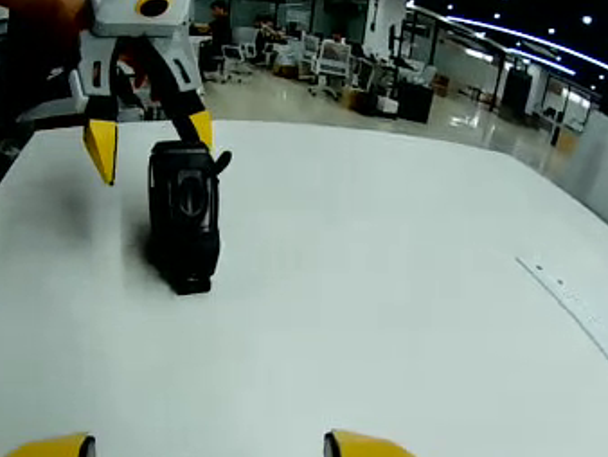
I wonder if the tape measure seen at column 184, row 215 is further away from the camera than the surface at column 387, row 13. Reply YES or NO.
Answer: NO
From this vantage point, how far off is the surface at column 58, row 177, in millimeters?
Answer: 362mm
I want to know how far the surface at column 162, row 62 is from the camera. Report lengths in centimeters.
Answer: 28.0cm
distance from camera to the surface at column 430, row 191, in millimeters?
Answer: 532mm
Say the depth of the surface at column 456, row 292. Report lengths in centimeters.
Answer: 32.3cm
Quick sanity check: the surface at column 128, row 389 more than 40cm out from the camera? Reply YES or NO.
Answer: NO
